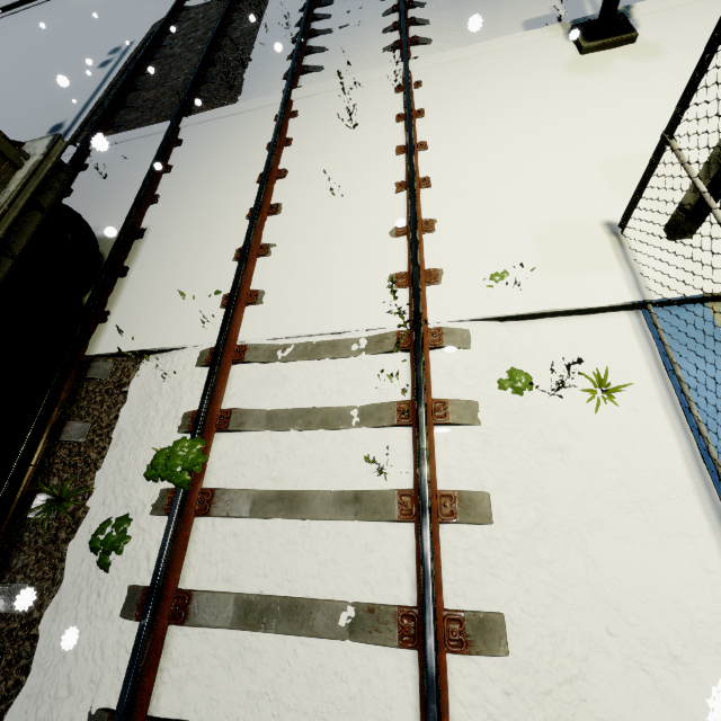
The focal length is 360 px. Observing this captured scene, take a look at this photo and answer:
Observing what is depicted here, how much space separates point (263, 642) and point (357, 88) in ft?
24.7

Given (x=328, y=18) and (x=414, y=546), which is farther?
(x=328, y=18)

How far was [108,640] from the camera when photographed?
9.45ft

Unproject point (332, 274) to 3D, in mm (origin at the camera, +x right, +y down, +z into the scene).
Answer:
(-320, -998, 4176)

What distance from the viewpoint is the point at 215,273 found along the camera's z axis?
465 centimetres

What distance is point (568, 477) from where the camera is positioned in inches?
110

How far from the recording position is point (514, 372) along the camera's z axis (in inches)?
124

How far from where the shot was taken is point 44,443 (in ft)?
12.9

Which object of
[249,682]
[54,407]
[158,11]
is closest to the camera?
[249,682]

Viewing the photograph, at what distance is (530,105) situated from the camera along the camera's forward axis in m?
4.84

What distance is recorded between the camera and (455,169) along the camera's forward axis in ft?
15.0

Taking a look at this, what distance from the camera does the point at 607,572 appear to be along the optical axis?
8.13 ft

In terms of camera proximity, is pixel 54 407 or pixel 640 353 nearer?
pixel 640 353

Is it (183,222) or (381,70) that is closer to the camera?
(183,222)

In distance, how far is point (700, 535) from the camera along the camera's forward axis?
246 cm

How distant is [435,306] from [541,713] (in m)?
3.07

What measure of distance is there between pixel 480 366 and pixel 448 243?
4.99 ft

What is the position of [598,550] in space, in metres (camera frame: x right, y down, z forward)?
(1.68, 1.34, 2.54)

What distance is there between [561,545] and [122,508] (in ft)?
12.6

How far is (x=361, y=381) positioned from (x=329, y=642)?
6.72 feet

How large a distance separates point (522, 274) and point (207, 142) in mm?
5936

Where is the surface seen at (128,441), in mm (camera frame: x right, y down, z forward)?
(-2482, 864, 3865)

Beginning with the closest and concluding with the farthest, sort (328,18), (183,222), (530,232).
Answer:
(530,232)
(183,222)
(328,18)
